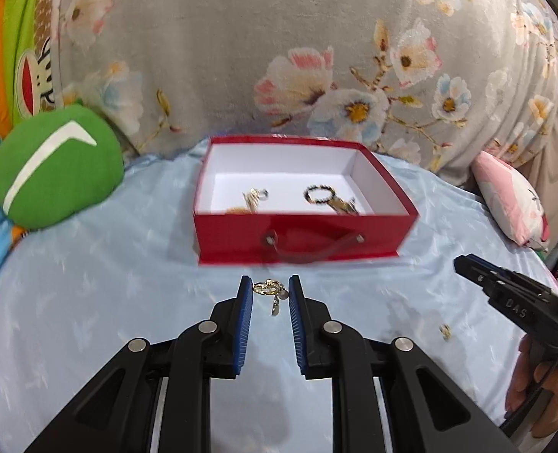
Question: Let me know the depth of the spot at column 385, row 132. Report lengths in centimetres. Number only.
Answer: 58.5

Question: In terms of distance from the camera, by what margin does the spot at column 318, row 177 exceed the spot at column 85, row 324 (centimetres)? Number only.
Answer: 32.1

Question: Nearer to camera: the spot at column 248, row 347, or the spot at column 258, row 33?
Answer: spot at column 248, row 347

